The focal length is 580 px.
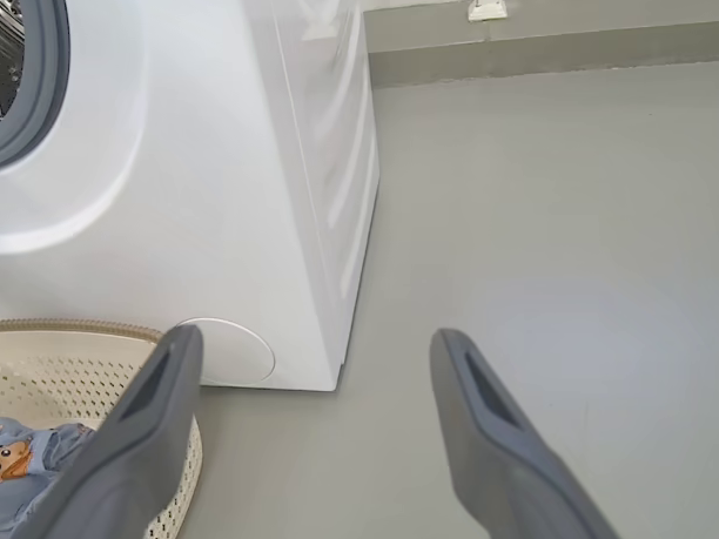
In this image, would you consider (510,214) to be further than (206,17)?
Yes

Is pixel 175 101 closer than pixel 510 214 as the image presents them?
Yes

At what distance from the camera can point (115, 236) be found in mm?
459

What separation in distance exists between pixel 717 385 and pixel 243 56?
491 millimetres

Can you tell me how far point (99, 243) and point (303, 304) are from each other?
17.8 cm

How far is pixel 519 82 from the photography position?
3.466 feet

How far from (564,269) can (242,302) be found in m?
0.382

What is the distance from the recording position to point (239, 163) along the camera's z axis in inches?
15.64

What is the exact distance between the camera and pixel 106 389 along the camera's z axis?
0.573m

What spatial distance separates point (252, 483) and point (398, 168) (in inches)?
20.75

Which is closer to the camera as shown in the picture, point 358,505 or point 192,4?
point 192,4

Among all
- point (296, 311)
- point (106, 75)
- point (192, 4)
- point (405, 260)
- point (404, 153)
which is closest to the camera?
point (192, 4)

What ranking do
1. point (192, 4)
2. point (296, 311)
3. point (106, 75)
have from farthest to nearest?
point (296, 311) → point (106, 75) → point (192, 4)

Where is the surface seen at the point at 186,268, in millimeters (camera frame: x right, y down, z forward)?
(-144, -1, 475)

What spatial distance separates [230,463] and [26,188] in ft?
1.002

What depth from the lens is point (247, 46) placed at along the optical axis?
0.340m

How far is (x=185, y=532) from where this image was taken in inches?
19.54

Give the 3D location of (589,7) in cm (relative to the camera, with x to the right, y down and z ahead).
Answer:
(41.5, -47.6, 108.7)

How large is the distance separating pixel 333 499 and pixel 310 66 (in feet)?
1.187

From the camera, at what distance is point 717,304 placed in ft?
2.031

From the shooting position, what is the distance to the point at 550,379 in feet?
1.884

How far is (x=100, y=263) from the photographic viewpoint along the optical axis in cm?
48.3

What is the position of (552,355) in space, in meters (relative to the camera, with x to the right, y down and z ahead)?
(0.187, 0.083, 0.596)
